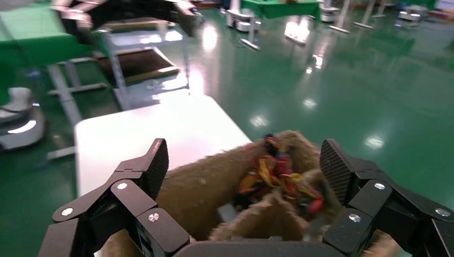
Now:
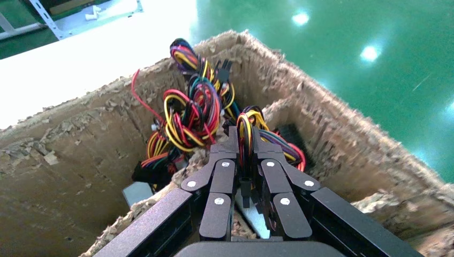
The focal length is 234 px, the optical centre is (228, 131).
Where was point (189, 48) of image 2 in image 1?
[274, 138]
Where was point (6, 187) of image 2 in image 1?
[179, 192]
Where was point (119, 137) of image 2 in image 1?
[228, 176]
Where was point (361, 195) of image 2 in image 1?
hidden
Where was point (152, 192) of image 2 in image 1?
[235, 212]
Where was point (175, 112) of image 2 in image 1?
[265, 167]
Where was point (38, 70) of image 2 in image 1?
[129, 126]
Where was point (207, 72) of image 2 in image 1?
[282, 150]
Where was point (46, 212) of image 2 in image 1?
[181, 213]
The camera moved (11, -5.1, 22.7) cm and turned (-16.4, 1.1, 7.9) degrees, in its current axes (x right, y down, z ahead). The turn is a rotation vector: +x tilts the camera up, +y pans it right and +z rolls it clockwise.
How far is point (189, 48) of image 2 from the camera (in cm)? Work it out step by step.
In image 1: (274, 138)
Lens distortion: small
With the camera's turn undone = (274, 138) rotated by (16.4, -1.1, -7.9) degrees = (267, 64)
Shift in x = 267 - 189 = 78 px
Pixels from centre = 267 - 228 = 39 px
Depth = (focal length * move right - pixels from centre * move ahead) / shift = (234 * 11 - 39 * 22.7) / 78 = (2574 - 885.3) / 78 = 1688.7 / 78 = 21.7 cm
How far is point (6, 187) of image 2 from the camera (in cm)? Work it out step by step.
In image 1: (179, 192)
Lens distortion: small
With the camera's turn undone = (179, 192) rotated by (16.4, -1.1, -7.9) degrees = (180, 130)
Shift in x = 180 - 6 = 174 px
Pixels from centre = 180 - 228 = -48 px
Depth = (focal length * move right - pixels from centre * move ahead) / shift = (234 * 11 - (-48) * 22.7) / 174 = (2574 - (-1089.6)) / 174 = 3663.6 / 174 = 21.1 cm
